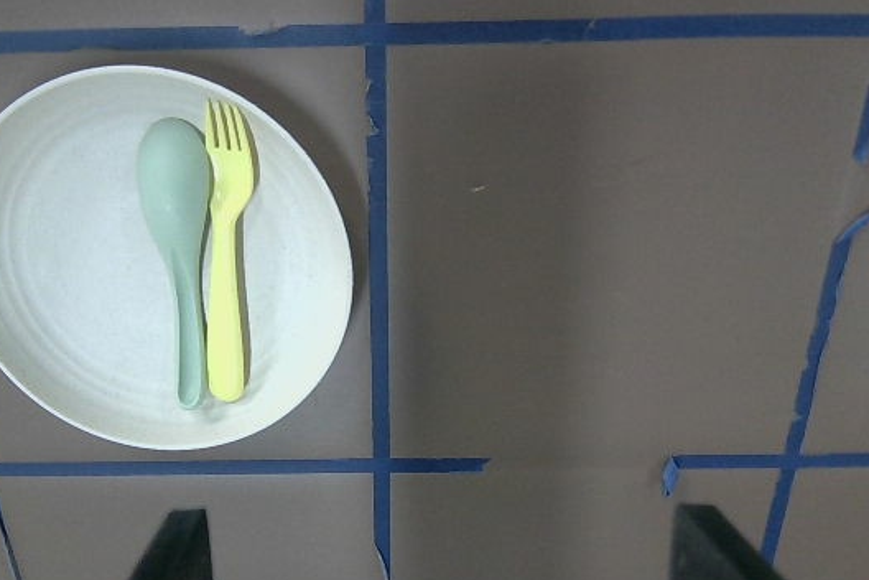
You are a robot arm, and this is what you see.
TCP to the fork, side/vertical/depth components? Round it.
Answer: 4 in to the left, 1 in up, 10 in forward
How far ahead along the tool axis is the plate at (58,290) from the TCP? Round it.
Answer: 10 in
Right or left: which way to slide the gripper toward the spoon?
Answer: left
Which way should I jog the tool to line it up with the plate, left or right?
Answer: left
Along the gripper's pointing direction, would the spoon lie beyond a 4 in advance? Write 1 for yes and 0 for no.
Answer: 1
On the wrist camera, does the arm need to shift up or down to be pointed dead at the plate?
Answer: up
